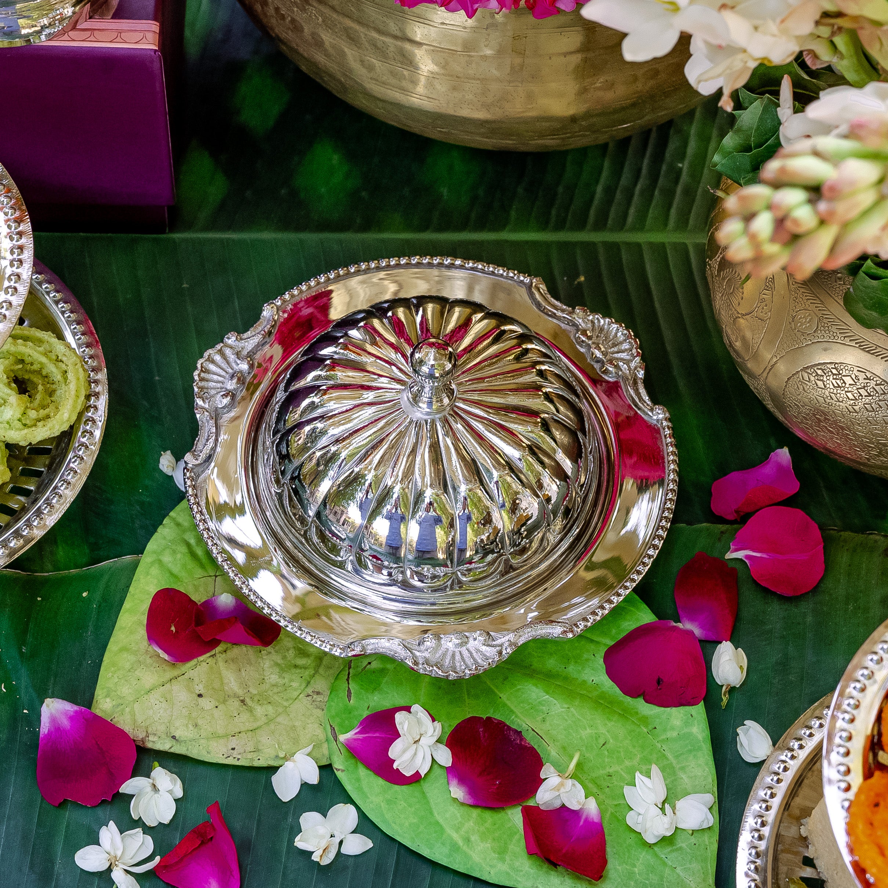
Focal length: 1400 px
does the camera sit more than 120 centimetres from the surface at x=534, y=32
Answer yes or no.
No.
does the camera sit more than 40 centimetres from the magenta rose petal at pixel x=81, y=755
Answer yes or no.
Yes.
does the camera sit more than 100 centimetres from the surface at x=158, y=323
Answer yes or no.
No.
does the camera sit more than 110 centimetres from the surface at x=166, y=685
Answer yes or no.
No.
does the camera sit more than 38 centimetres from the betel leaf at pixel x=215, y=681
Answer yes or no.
Yes.
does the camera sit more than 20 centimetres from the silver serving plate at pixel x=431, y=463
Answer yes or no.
Yes.
